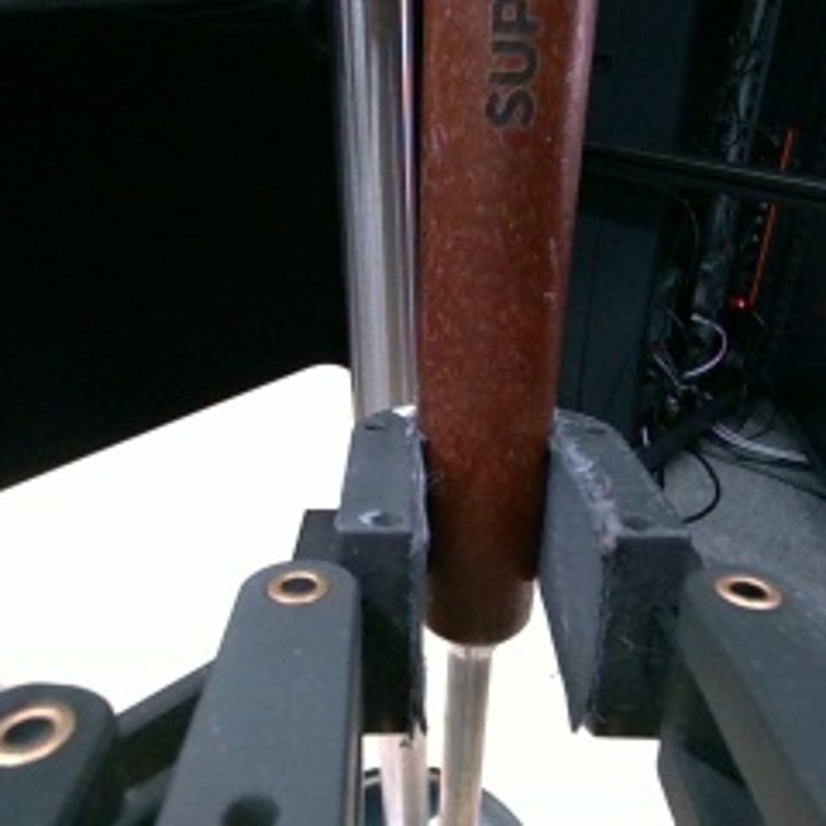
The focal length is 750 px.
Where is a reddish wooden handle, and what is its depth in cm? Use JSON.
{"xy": [504, 94], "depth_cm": 7.7}
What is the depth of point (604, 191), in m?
1.412
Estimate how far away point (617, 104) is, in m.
1.336
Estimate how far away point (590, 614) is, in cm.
7.8
